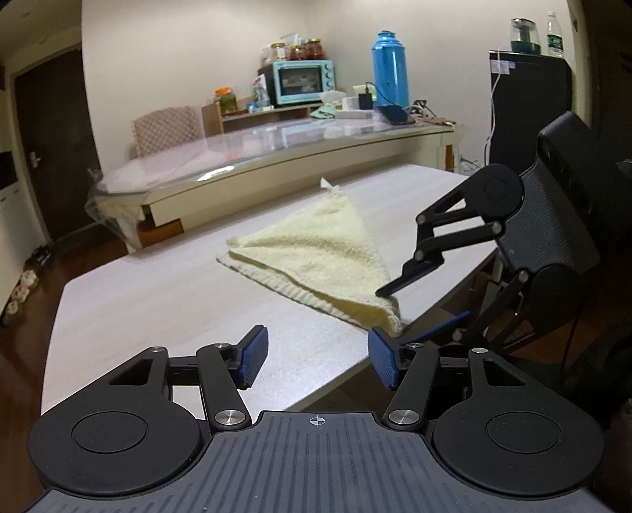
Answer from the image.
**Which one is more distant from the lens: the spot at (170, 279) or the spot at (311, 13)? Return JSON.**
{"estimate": "spot at (311, 13)"}

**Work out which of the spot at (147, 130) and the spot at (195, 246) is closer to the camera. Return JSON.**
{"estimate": "spot at (195, 246)"}

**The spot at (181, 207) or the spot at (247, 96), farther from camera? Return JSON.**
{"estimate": "spot at (247, 96)"}

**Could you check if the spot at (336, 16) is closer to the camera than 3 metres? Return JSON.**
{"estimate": true}

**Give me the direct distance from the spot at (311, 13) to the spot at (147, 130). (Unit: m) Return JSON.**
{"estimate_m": 1.41}

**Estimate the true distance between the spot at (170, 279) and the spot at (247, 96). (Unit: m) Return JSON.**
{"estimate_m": 1.80}

